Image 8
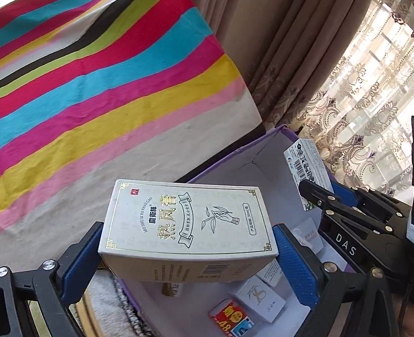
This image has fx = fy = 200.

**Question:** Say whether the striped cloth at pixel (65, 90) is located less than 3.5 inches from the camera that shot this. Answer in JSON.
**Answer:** {"value": false}

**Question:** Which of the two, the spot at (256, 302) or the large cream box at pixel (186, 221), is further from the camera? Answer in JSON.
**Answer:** {"value": "spot at (256, 302)"}

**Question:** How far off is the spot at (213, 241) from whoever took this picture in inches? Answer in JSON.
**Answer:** {"value_in": 3.7}

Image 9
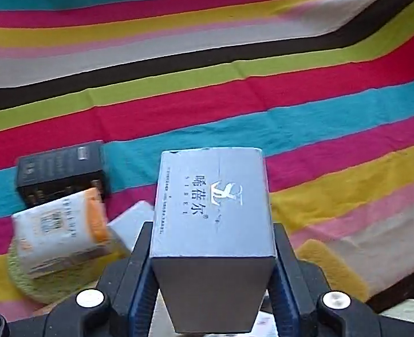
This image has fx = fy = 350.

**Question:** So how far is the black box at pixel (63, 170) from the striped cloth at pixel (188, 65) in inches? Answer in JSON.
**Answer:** {"value_in": 9.6}

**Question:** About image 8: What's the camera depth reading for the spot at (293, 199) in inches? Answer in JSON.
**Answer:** {"value_in": 13.7}

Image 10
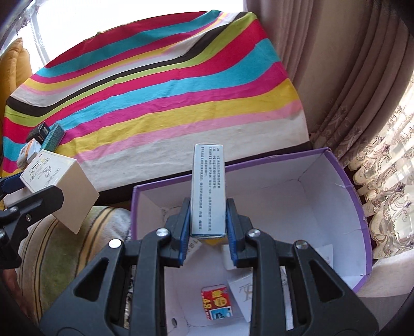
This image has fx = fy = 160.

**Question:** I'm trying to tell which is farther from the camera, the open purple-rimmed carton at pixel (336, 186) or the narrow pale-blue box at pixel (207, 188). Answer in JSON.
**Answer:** {"value": "open purple-rimmed carton"}

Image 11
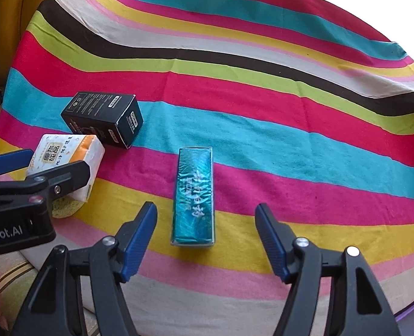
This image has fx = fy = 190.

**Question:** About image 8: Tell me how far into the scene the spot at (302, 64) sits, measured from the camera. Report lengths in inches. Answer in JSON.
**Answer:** {"value_in": 26.4}

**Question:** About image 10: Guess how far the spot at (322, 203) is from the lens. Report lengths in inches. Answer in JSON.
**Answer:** {"value_in": 9.3}

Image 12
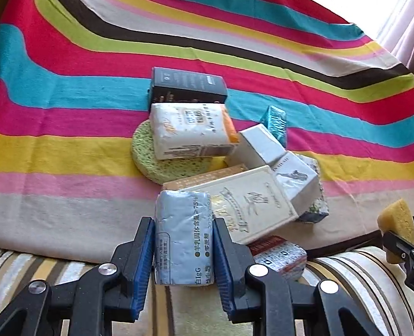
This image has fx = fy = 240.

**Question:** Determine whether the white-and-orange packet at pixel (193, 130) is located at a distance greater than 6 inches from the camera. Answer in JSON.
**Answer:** {"value": true}

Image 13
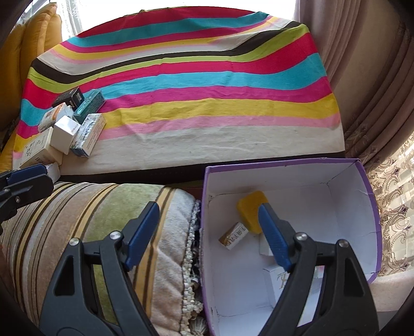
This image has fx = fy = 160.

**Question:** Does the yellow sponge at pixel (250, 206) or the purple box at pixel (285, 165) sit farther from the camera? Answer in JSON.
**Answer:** {"value": "yellow sponge"}

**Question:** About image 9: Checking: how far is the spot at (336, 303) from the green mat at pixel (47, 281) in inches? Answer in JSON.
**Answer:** {"value_in": 9.1}

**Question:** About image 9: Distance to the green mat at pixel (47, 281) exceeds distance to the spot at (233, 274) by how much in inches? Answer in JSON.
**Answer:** {"value_in": 5.7}

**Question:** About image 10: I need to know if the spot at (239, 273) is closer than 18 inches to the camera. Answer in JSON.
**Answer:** {"value": true}

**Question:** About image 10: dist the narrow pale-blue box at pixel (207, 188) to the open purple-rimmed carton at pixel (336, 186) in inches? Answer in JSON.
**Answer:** {"value_in": 9.2}

